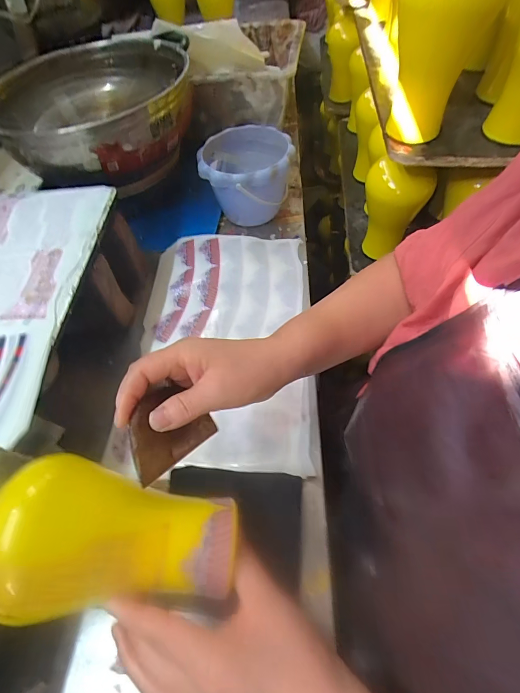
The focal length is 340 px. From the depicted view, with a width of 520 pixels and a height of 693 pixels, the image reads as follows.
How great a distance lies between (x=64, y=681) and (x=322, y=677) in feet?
0.866

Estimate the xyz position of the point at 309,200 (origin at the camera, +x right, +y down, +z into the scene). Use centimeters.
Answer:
(14.3, -42.1, 99.0)

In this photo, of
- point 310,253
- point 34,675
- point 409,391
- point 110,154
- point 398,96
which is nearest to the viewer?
point 409,391

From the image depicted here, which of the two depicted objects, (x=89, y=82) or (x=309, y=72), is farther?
(x=309, y=72)

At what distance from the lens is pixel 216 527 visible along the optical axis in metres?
0.256

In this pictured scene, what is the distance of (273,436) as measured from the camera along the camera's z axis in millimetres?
415

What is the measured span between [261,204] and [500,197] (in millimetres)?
404

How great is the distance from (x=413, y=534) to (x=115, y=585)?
19.9cm

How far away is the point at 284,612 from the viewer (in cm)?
23.5

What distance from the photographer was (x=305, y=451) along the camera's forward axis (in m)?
0.408

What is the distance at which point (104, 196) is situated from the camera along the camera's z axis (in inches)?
18.67

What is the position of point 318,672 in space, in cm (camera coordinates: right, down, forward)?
(3.7, 20.5, 21.6)

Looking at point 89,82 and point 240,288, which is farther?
point 89,82

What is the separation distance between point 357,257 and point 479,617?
58.4 cm

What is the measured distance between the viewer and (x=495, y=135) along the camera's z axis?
17.32 inches

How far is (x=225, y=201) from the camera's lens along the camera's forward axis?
58.6 centimetres

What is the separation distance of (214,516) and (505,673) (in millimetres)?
182

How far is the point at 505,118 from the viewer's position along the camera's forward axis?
41.3 centimetres

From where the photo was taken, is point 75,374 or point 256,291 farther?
point 256,291

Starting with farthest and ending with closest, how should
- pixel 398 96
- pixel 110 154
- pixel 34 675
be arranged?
pixel 110 154 > pixel 398 96 > pixel 34 675

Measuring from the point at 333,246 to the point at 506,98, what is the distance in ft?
2.419

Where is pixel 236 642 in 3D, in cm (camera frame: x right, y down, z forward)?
(-1.5, 18.9, 21.9)

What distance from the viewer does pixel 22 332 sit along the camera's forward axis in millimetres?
365
